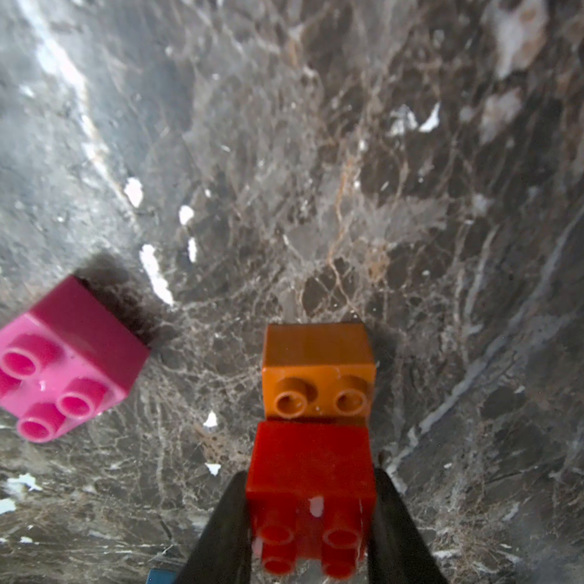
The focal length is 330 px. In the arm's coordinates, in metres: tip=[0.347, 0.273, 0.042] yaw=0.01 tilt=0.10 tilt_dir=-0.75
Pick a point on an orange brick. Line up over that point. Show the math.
Orange brick: at (319, 363)
Going straight down, the gripper lands at: (305, 486)
Error right in the picture ≈ 0.004 m
Error up in the picture ≈ 0.033 m
Picture right, in the arm's axes = (cos(yaw), sin(yaw)) = (cos(0.01), sin(0.01)) = (1.000, 0.010)
Picture up, in the arm's axes = (-sin(yaw), cos(yaw)) = (-0.010, 1.000)
Move = error right × picture right + error up × picture up = 0.004 × (1.000, 0.010) + 0.033 × (-0.010, 1.000) = (0.004, 0.033) m
Target = tip + move = (0.347, 0.273) + (0.004, 0.033) = (0.351, 0.306) m
Length of the move = √(0.004² + 0.033²) = 0.033 m
Lined up before the move (within 0.02 m)? 0.033 ≥ 0.02, so no
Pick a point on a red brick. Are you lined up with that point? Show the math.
Red brick: at (312, 498)
Going straight down, the gripper lands at: (305, 486)
Error right in the picture ≈ 0.001 m
Error up in the picture ≈ 0.013 m, after correcting for the viewing angle (in raw pixels, the point is below the landing spot)
Picture right, in the arm's axes = (cos(yaw), sin(yaw)) = (cos(0.01), sin(0.01)) = (1.000, 0.010)
Picture up, in the arm's axes = (-sin(yaw), cos(yaw)) = (-0.010, 1.000)
Move = error right × picture right + error up × picture up = 0.001 × (1.000, 0.010) + 0.013 × (-0.010, 1.000) = (0.001, 0.013) m
Target = tip + move = (0.347, 0.273) + (0.001, 0.013) = (0.348, 0.286) m
Length of the move = √(0.001² + 0.013²) = 0.013 m
Lined up (within 0.02 m)? 0.013 < 0.02, so yes
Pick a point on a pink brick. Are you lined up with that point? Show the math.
Pink brick: at (54, 359)
Going straight down, the gripper lands at: (305, 486)
Error right in the picture ≈ -0.064 m
Error up in the picture ≈ 0.037 m
Picture right, in the arm's axes = (cos(yaw), sin(yaw)) = (cos(0.01), sin(0.01)) = (1.000, 0.010)
Picture up, in the arm's axes = (-sin(yaw), cos(yaw)) = (-0.010, 1.000)
Move = error right × picture right + error up × picture up = -0.064 × (1.000, 0.010) + 0.037 × (-0.010, 1.000) = (-0.064, 0.036) m
Target = tip + move = (0.347, 0.273) + (-0.064, 0.036) = (0.283, 0.309) m
Length of the move = √((-0.064)² + 0.036²) = 0.073 m
Lined up (within 0.02 m)? 0.073 ≥ 0.02, so no
